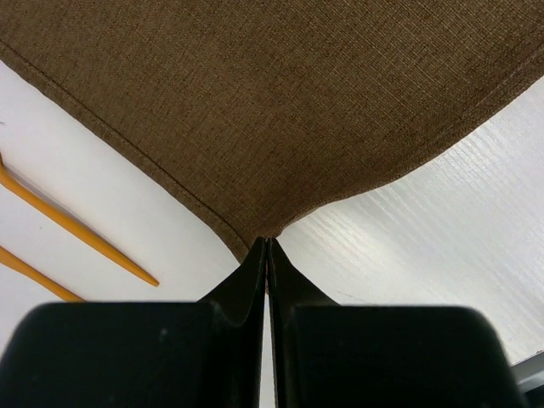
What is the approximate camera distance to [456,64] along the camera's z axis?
0.479 feet

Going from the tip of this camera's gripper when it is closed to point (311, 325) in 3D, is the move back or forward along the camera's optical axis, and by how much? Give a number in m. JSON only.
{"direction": "back", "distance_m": 0.116}

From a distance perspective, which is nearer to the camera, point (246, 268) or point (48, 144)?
point (246, 268)

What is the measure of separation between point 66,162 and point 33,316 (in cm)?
20.8

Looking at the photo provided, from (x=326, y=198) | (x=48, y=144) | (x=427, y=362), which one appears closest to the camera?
(x=427, y=362)

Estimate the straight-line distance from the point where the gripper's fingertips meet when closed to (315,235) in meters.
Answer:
0.050

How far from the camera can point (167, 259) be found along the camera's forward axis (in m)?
0.220

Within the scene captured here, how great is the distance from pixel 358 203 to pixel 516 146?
7.7cm

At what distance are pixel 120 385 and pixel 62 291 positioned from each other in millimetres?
270

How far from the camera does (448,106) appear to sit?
0.153 meters

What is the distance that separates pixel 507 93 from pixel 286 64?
100 mm

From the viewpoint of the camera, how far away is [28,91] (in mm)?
196

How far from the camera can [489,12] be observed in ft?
0.448

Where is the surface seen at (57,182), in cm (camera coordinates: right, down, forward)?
(-14.1, -1.5, 21.6)

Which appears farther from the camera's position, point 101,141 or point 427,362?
point 101,141

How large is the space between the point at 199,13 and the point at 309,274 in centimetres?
15.2

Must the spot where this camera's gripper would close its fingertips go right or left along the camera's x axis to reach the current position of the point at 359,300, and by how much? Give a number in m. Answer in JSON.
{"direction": "right", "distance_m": 0.056}

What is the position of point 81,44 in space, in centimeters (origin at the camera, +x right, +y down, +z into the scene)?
(-10.3, -8.7, 17.8)

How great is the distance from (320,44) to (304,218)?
89 mm

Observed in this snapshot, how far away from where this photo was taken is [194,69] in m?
0.171

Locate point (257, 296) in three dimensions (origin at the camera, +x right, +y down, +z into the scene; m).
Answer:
(-0.004, 0.024, 0.088)

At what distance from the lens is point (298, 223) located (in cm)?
19.1

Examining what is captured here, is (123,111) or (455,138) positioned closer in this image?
(455,138)

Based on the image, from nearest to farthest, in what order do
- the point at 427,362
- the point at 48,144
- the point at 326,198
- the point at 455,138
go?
the point at 427,362 < the point at 455,138 < the point at 326,198 < the point at 48,144

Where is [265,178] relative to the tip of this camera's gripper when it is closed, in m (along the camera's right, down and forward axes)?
(-0.001, -0.033, 0.037)

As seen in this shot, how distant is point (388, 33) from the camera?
0.484 feet

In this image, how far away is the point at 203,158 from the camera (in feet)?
0.618
